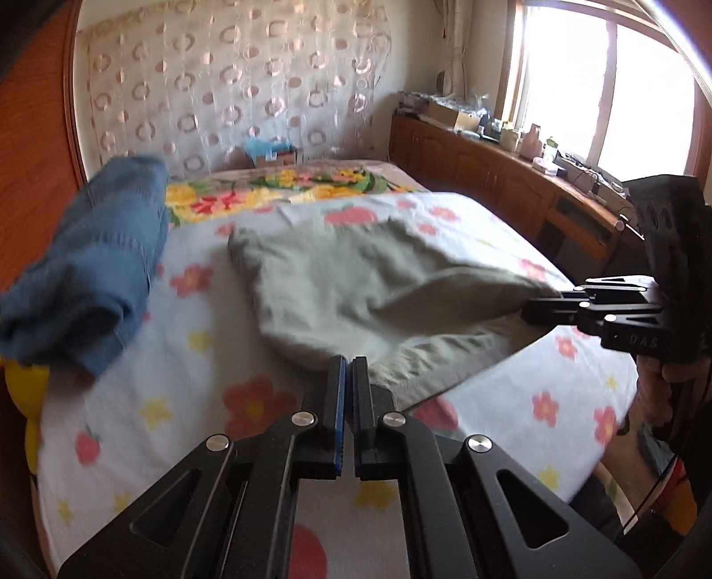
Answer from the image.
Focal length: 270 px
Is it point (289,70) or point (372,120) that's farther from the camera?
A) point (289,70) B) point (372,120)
B
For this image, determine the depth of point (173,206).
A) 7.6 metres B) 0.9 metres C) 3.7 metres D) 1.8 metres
B
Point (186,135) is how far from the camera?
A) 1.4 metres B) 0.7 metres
A
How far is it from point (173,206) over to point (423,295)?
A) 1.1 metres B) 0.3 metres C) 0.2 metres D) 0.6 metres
A
